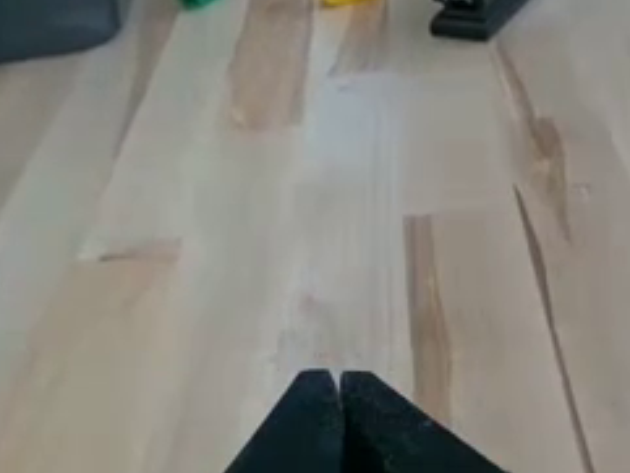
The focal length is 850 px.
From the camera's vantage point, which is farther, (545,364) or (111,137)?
(111,137)

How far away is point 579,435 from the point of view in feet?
0.78

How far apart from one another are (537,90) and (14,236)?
0.794 feet

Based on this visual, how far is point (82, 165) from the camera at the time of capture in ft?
1.31

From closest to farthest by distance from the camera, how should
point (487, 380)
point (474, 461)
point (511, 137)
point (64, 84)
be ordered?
1. point (474, 461)
2. point (487, 380)
3. point (511, 137)
4. point (64, 84)

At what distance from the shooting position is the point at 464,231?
32.0cm

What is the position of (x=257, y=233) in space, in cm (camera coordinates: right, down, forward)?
(-2.3, -0.1, 33.6)

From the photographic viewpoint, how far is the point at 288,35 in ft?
1.60

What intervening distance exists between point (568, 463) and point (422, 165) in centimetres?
16.0

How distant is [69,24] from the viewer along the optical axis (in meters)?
0.50

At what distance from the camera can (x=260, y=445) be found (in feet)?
0.27

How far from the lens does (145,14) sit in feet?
1.79

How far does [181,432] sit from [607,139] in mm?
213

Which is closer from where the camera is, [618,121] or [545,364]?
[545,364]

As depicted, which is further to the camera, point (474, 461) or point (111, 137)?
point (111, 137)

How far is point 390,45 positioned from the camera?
45.6 cm

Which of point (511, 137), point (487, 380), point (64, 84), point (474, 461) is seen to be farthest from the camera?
point (64, 84)

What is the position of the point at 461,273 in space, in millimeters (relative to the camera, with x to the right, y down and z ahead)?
(51, 13, 301)

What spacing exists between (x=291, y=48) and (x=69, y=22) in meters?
0.14

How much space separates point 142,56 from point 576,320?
312 millimetres

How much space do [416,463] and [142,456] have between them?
7.42 inches

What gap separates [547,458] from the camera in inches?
9.20

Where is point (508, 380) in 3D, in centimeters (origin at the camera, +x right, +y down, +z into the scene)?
(5.8, 4.4, 25.9)
